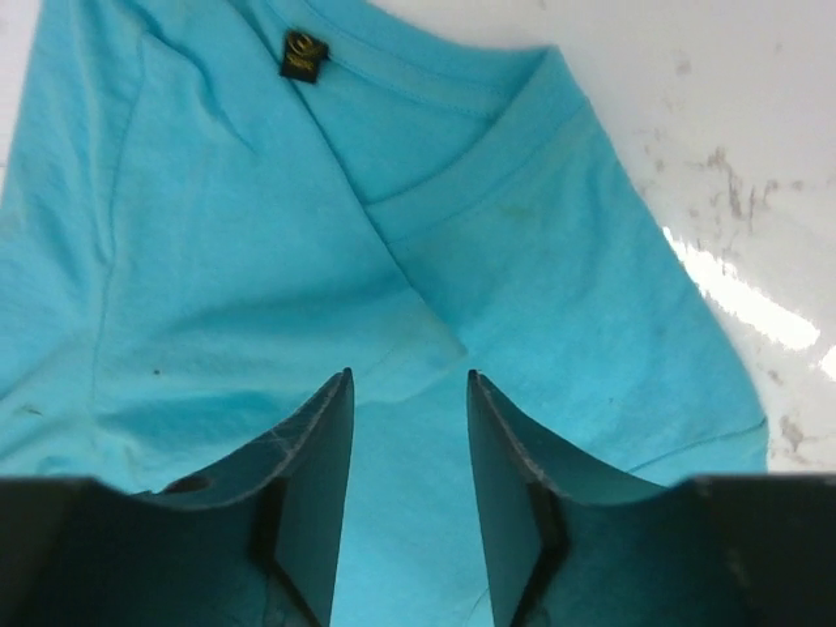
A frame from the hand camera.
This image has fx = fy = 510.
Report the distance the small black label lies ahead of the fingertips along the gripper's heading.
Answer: ~4.1 in
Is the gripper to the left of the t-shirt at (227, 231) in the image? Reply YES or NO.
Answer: NO
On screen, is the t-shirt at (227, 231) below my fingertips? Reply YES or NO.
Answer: NO
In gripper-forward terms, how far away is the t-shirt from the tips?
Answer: ~3.2 in
